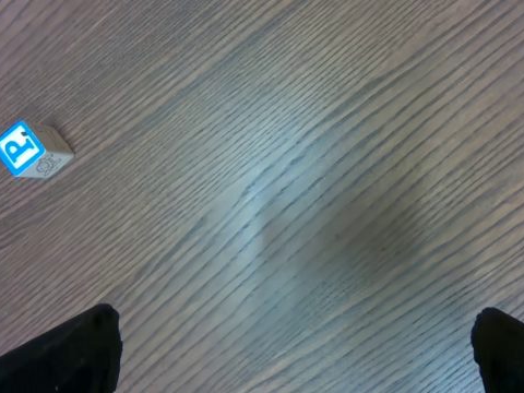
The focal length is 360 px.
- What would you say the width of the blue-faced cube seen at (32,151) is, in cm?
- Approximately 4.2 centimeters
